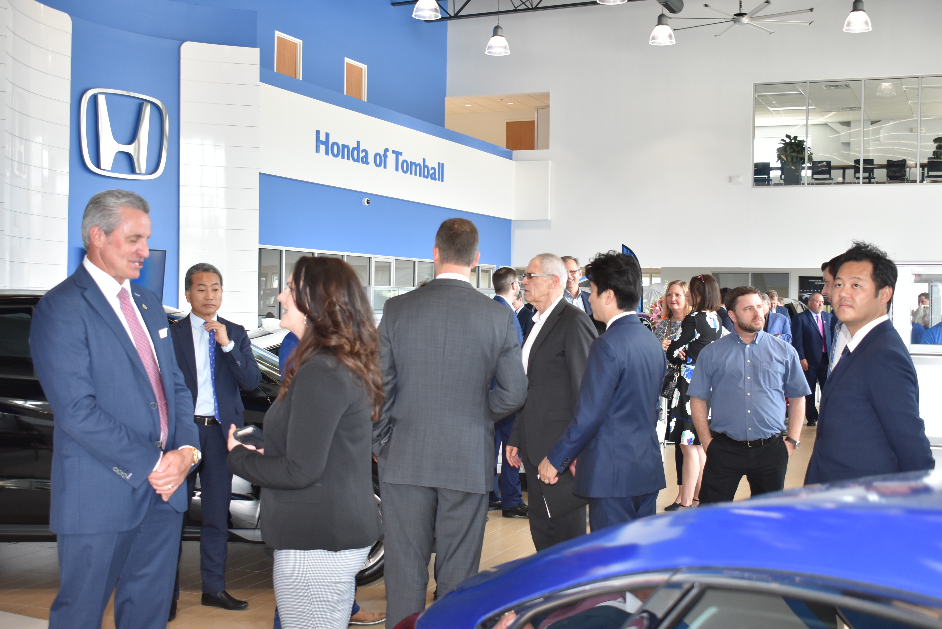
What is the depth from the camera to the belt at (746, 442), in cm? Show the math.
Opposite edges: (712, 435), (782, 437)
Actual span across the line of sight ≈ 33.7 cm
Span in the image = √((782 − 712)² + (437 − 435)²) = 70 px
Focal length ≈ 1200 px
Depth = focal length × actual span / span in the image = 1200 × 33.7 / 70 = 577.7 cm
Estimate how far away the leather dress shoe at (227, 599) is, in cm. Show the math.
Opposite edges: (201, 595), (248, 604)
Actual span across the line of sight ≈ 24.7 cm
Span in the image = √((248 − 201)² + (604 − 595)²) = 48 px
Depth = focal length × actual span / span in the image = 1200 × 24.7 / 48 = 617.5 cm
